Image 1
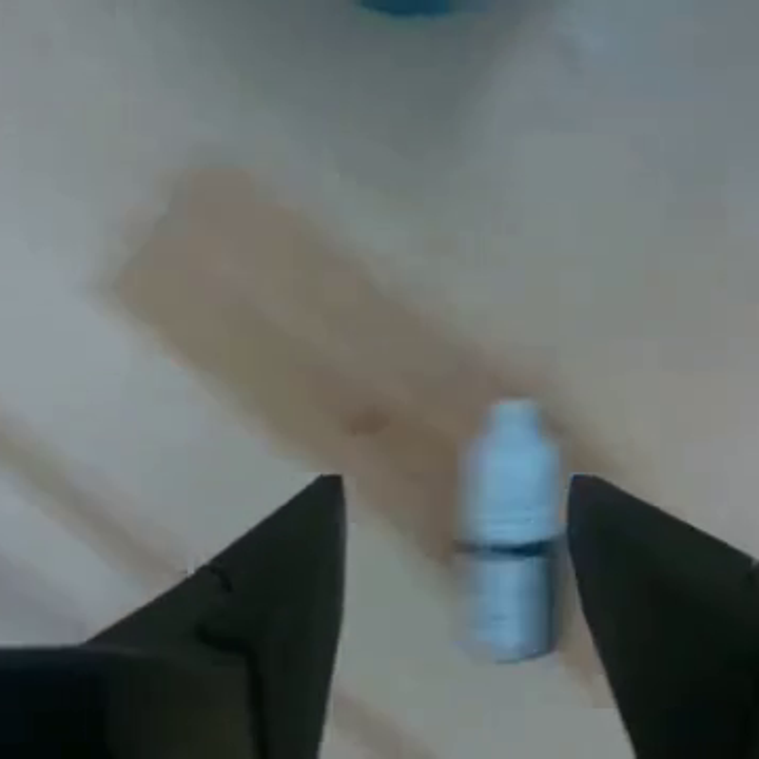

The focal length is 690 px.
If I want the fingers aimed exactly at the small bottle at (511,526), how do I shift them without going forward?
right by 12mm and down by 14mm
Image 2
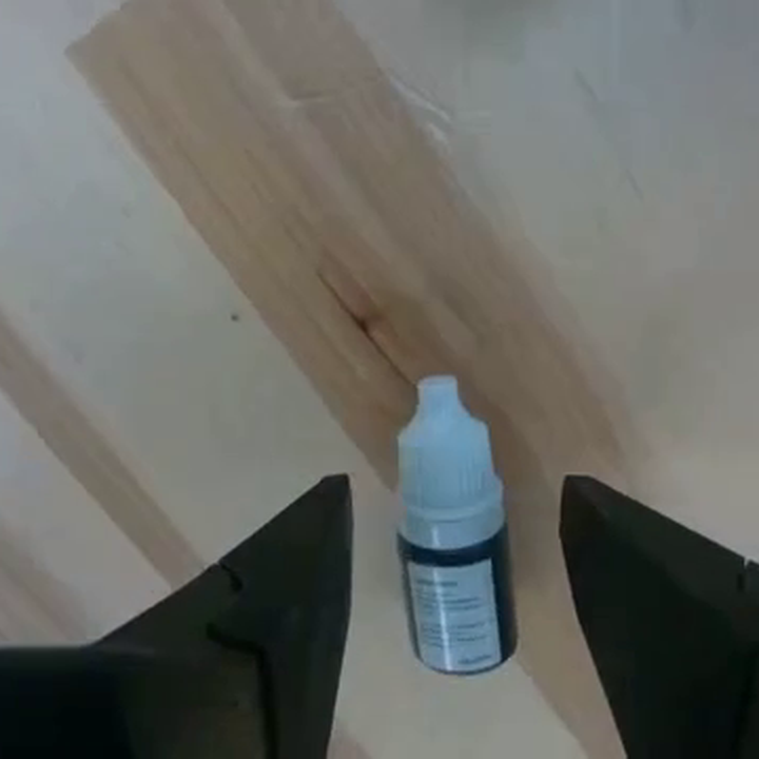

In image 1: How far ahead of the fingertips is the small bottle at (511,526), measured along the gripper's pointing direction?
15mm
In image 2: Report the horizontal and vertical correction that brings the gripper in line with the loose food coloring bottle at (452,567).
left by 1mm and down by 11mm
